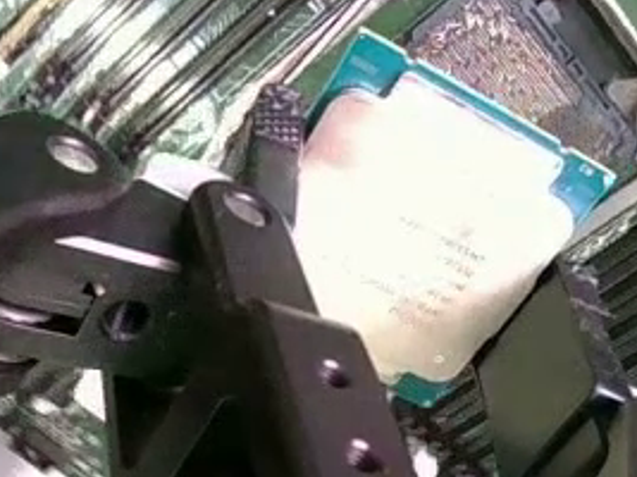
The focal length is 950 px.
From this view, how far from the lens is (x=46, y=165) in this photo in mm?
102

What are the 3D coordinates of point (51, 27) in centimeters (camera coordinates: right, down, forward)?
(-5.3, -4.2, 19.3)

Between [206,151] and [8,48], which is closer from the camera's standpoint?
[8,48]

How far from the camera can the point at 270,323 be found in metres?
0.09

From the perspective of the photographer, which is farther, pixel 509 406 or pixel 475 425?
pixel 475 425

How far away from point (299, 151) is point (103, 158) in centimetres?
3.5

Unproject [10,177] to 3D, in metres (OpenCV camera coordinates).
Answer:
(-0.031, -0.006, 0.097)

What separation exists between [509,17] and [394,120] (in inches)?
2.57

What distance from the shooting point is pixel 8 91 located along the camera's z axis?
0.19 m

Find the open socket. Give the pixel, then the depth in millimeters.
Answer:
(521,41), 191 millimeters

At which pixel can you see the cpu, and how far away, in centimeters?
[442,246], 14.3 centimeters

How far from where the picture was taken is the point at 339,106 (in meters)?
0.14

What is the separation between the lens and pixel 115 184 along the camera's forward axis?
4.20 inches

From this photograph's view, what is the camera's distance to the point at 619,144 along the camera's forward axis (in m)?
0.20

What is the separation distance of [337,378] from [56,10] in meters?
0.13

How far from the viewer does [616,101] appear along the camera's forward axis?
0.20 m

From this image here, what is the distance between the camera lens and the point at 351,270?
14.5 cm

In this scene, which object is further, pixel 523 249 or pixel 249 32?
pixel 249 32

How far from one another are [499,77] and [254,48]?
5.0 cm
